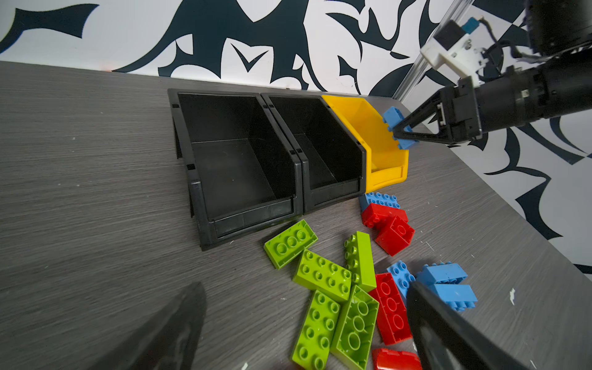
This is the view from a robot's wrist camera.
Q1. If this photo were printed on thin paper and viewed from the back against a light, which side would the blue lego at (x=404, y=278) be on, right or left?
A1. left

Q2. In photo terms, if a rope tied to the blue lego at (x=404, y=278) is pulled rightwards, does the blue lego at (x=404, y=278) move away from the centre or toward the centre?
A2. away from the centre

